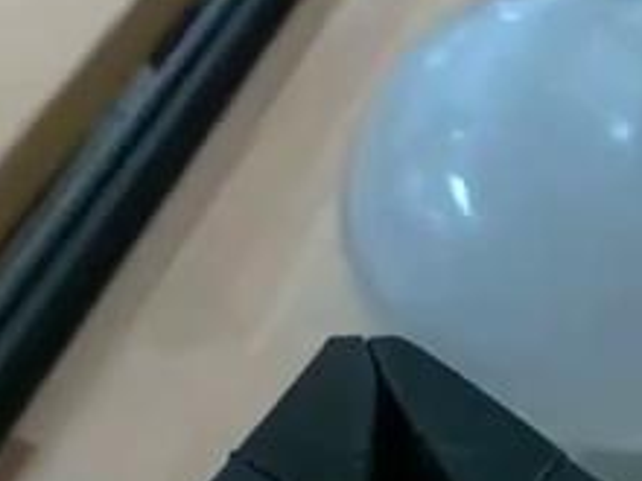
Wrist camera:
Guess how far the point at x=252, y=240 is from the lens. Answer in a sentence.
=> Along the camera's viewing axis, the point at x=252, y=240 is 30.5 centimetres out.
Would you say the point at x=363, y=453 is behind the point at x=112, y=354, depth-wise, from the camera's view? (yes/no)
=> No
Is the camera closer to the point at x=582, y=310 than to the point at x=153, y=476? (yes/no)
=> Yes
Given the point at x=115, y=118 and the point at x=377, y=397, return the one farther from the camera. Answer in a sentence.
=> Seen from the camera, of the point at x=115, y=118 and the point at x=377, y=397 the further one is the point at x=115, y=118.
